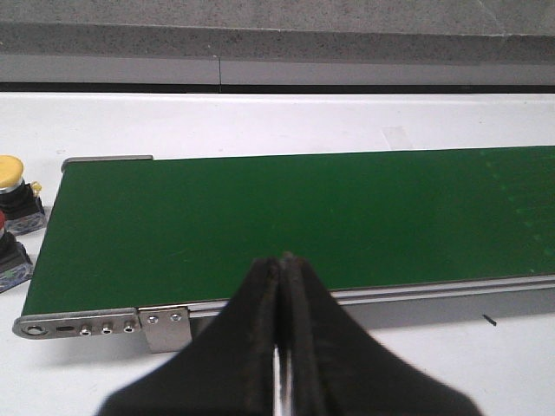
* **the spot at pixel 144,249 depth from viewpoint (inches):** 13
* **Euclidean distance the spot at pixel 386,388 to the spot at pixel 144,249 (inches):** 11
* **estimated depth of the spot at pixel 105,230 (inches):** 13
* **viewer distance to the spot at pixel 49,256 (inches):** 13
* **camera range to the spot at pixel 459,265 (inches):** 13
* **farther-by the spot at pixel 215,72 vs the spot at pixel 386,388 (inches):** 20
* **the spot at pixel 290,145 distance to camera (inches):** 21
